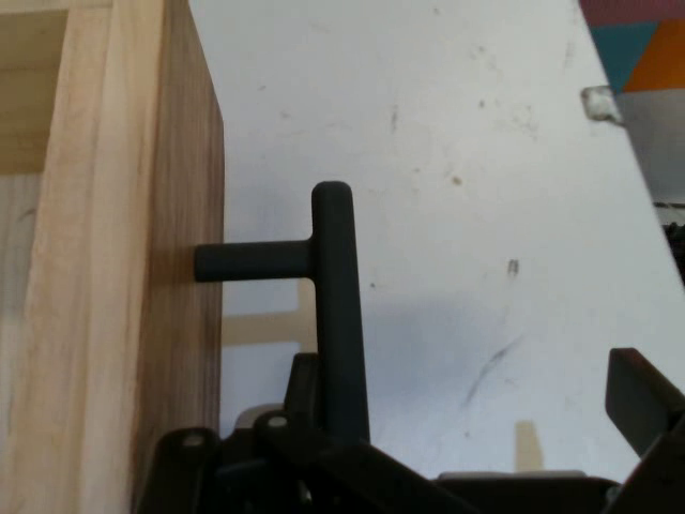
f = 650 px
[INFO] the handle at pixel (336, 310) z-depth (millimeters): 187
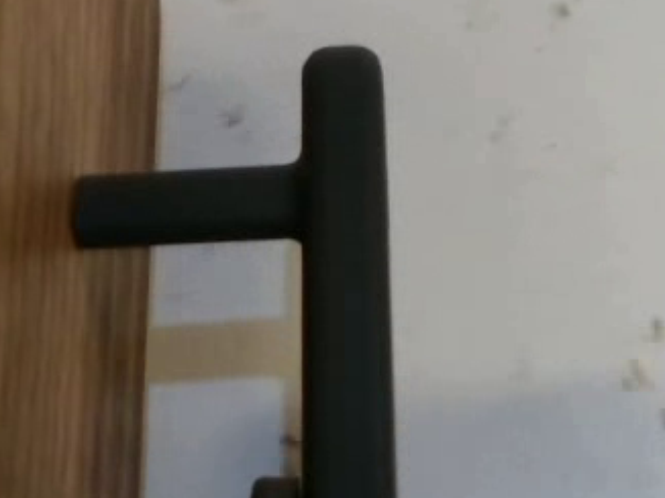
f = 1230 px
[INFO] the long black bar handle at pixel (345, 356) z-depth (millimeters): 185
